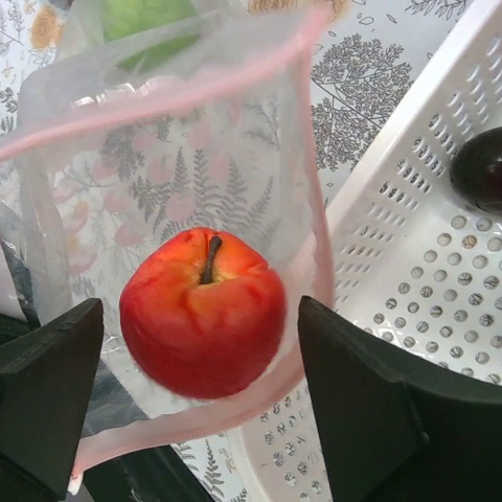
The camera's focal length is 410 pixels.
toward the apple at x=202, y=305, the camera-relative depth direction for the white basket at x=437, y=276: closer
Horizontally, the white basket at x=437, y=276 falls on this side of the gripper in the photo: right
Compared with the eggplant, the jaws are further to the left in the image.
In this photo, the way the apple must go, left or right, to reach the eggplant is right.
The vertical direction in the picture that takes the eggplant to the white basket at x=437, y=276 is down.
